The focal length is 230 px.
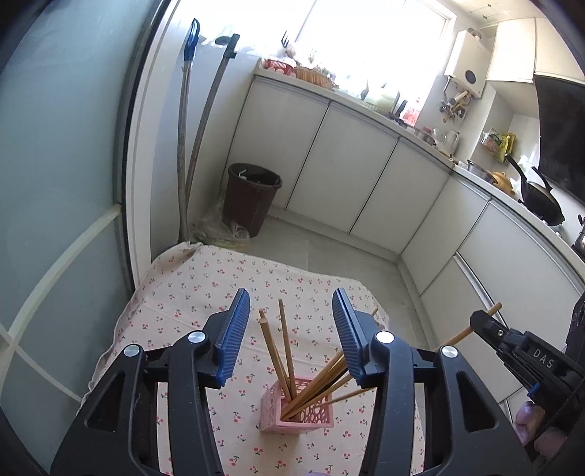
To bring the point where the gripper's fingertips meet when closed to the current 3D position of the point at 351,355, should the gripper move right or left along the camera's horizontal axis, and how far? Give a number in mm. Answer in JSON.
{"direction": "right", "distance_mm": 23}

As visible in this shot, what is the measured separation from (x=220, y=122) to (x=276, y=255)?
657mm

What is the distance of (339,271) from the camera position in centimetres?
114.9

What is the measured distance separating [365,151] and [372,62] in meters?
0.942

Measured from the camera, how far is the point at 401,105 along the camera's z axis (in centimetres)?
126.6

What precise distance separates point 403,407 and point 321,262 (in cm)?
112.1

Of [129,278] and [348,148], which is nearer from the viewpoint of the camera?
[129,278]

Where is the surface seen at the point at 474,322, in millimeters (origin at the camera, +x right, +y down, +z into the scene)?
(169, 77, 147)

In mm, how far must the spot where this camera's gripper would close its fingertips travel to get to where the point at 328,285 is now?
480

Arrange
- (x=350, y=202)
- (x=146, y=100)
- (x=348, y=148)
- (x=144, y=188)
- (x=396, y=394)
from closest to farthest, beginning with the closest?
(x=396, y=394)
(x=146, y=100)
(x=144, y=188)
(x=348, y=148)
(x=350, y=202)

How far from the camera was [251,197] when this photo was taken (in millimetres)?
945

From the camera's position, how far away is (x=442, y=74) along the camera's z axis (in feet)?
3.617

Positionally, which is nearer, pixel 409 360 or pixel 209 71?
pixel 409 360

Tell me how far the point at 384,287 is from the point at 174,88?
1.278 m

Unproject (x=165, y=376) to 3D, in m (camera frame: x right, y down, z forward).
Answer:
(-0.044, 0.048, 0.059)

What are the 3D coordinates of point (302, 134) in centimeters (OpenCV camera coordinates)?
(4.9, -52.0, 104.6)

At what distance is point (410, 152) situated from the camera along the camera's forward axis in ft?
3.391

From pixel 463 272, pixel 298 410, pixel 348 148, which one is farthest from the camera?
pixel 348 148

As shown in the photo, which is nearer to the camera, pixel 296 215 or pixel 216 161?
pixel 216 161

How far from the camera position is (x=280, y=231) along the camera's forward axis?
1.247 meters

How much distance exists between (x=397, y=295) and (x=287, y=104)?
116.8 cm

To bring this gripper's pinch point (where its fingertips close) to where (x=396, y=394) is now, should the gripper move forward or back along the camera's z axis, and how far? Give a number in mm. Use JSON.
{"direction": "back", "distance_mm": 82}

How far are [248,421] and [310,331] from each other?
23.3 centimetres

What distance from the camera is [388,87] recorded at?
1.154 metres

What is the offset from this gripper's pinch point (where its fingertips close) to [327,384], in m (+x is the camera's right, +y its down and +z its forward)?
(0.046, 0.160, 0.125)

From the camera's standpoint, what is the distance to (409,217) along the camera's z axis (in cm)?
123.2

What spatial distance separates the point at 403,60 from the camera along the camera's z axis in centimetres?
118.4
